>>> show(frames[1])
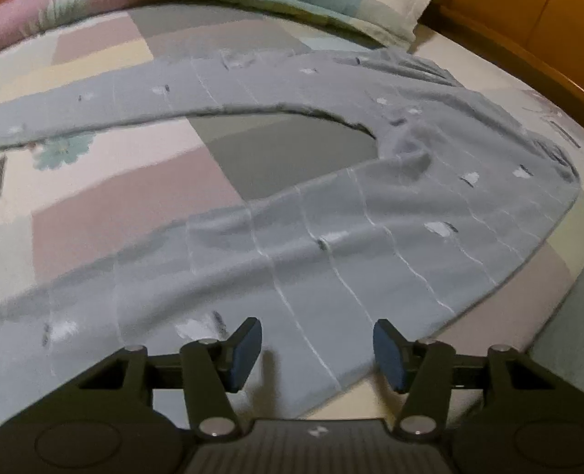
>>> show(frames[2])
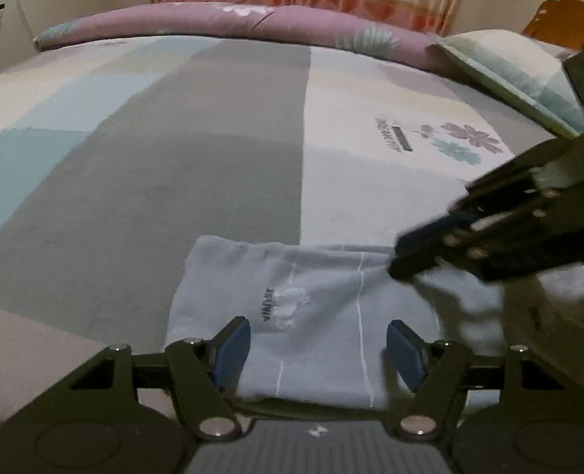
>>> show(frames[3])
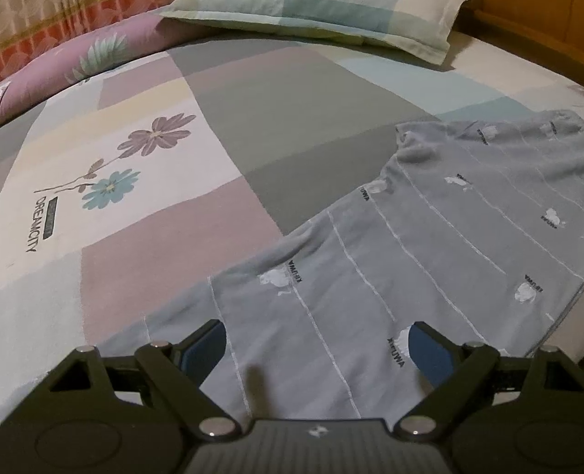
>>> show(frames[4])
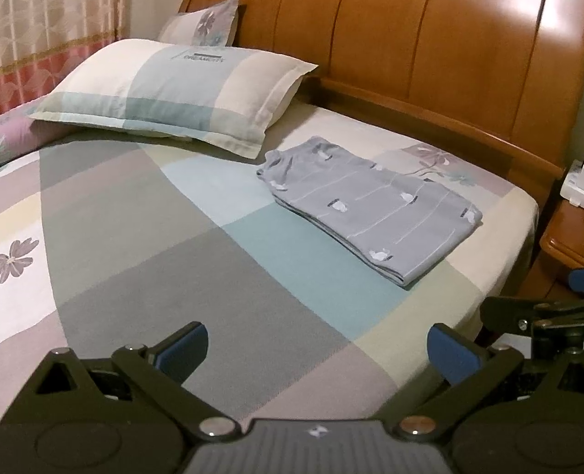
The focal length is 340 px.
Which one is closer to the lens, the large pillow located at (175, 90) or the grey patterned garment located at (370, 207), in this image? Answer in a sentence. That would be the grey patterned garment.
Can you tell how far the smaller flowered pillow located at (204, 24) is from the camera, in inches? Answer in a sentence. I'd estimate 42.6 in.
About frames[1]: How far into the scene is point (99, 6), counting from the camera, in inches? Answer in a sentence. The camera is 23.7 in from point (99, 6).
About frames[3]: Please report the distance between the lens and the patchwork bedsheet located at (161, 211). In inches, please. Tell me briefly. Estimated at 11.9 in.
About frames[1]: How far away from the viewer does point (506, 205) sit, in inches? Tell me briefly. Looks like 11.7 in.
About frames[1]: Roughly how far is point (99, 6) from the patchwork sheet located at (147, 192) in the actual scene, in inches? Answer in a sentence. That's roughly 28.8 in.
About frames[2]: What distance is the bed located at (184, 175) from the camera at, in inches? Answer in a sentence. It's about 10.8 in away.
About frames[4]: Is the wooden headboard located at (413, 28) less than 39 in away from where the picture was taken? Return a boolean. true
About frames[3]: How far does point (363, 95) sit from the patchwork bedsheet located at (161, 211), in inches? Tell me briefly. About 11.8 in, straight-line.
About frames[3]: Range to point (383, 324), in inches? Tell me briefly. Around 7.8 in.
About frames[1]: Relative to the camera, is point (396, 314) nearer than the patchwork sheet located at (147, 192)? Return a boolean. true
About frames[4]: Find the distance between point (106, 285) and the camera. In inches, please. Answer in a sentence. That's 14.4 in.
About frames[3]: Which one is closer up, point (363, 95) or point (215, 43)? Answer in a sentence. The closer one is point (363, 95).
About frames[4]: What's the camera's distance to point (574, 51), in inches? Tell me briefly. 15.1 in, roughly.
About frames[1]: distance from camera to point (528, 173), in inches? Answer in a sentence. It's about 13.5 in away.
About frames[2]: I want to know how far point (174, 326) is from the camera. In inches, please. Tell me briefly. Close to 6.1 in.
